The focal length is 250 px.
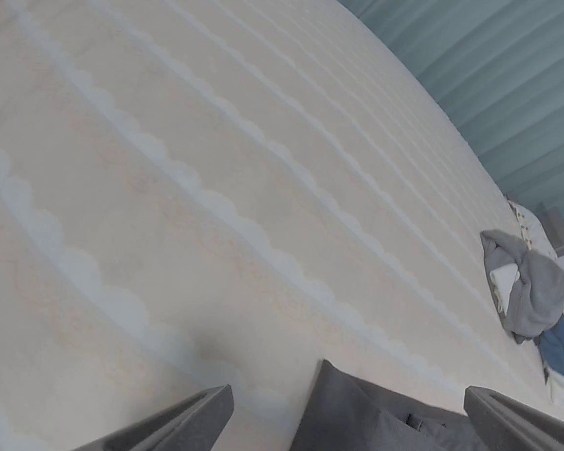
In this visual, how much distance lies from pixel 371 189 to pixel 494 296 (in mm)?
310

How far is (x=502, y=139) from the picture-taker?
1043 millimetres

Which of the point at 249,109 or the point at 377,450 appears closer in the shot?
the point at 377,450

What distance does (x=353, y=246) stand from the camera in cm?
20.1

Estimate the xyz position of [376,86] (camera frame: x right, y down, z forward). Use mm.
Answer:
(176, -289, 467)

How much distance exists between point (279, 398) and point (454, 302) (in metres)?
0.24

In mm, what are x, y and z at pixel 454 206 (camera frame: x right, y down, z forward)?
(306, -45, 393)

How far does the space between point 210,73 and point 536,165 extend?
1.68 metres

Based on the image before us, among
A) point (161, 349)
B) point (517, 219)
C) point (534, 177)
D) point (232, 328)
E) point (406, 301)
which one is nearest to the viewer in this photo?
point (161, 349)

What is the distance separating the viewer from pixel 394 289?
20.1 cm

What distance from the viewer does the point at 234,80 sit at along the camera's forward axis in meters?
0.23

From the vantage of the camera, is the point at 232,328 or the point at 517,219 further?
the point at 517,219

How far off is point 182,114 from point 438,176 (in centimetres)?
42.9

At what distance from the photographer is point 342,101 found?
329 mm

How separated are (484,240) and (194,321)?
0.53 m

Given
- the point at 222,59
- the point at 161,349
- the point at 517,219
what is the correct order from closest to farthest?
the point at 161,349 < the point at 222,59 < the point at 517,219

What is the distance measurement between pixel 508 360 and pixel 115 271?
19.66 inches

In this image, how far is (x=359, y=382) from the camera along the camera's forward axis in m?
0.13

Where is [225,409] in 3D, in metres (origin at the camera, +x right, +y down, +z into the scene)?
(-0.026, 0.069, 0.084)

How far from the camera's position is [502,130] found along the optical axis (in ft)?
3.35

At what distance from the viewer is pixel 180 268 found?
132 millimetres

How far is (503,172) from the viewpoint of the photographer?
1.13 meters

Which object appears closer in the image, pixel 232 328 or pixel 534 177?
pixel 232 328
